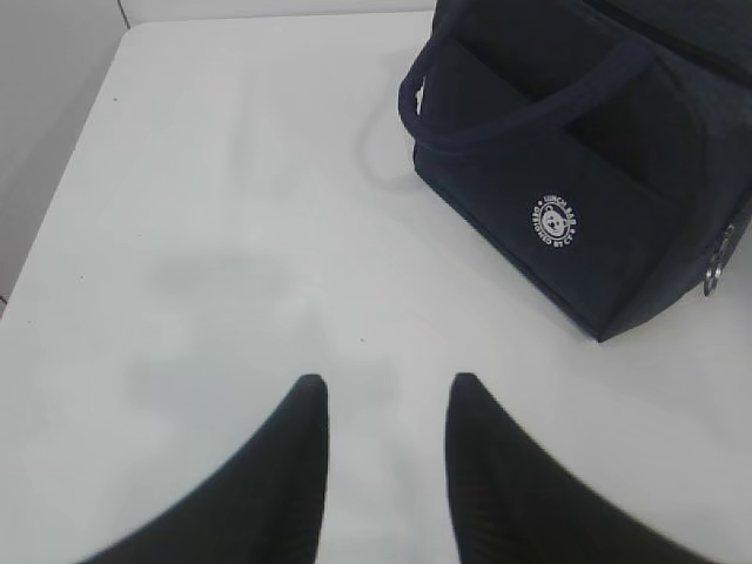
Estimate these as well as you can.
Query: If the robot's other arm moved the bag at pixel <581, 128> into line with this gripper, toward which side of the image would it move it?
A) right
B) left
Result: B
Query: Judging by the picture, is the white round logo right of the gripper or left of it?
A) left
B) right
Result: B
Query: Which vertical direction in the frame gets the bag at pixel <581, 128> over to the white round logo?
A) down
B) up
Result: A
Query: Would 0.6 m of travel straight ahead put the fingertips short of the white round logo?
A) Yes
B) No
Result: B
